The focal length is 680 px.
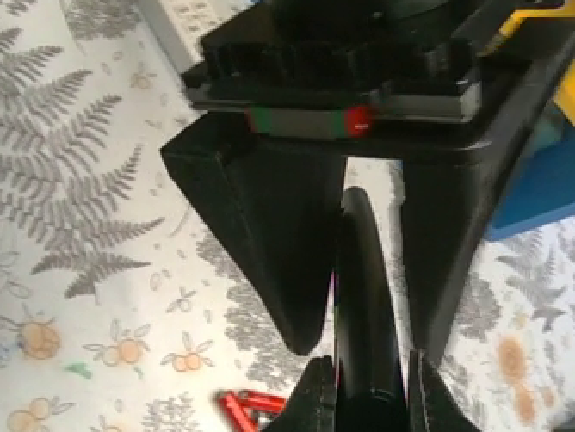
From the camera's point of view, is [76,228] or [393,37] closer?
[393,37]

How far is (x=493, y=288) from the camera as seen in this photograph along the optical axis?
0.559m

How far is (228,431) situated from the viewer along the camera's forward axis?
375mm

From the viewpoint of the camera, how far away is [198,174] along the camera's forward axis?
192 mm

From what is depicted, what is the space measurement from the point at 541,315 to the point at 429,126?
0.492 m

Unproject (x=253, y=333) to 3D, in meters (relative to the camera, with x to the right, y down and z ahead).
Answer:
(-0.020, 0.070, 0.405)

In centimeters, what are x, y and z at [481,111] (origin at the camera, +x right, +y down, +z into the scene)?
(4.6, -2.5, 15.8)

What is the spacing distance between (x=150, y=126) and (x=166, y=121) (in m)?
0.011

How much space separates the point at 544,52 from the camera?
18.8 centimetres

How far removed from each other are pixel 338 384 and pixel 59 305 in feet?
0.830

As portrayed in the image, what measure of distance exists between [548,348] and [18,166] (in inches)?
17.90

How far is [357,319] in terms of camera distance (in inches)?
5.77

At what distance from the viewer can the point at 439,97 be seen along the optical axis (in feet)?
0.479

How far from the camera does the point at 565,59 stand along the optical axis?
0.198m

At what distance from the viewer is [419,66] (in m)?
0.149

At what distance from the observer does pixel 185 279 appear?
0.390 metres

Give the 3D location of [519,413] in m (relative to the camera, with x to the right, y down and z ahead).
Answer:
(0.191, 0.164, 0.530)

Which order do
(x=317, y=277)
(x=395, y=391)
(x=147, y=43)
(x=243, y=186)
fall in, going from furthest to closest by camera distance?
(x=147, y=43) > (x=317, y=277) > (x=243, y=186) > (x=395, y=391)

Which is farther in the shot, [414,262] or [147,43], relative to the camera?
[147,43]

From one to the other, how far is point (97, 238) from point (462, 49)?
262 millimetres

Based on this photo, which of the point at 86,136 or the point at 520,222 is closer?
the point at 86,136

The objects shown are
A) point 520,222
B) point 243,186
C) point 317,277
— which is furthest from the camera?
point 520,222
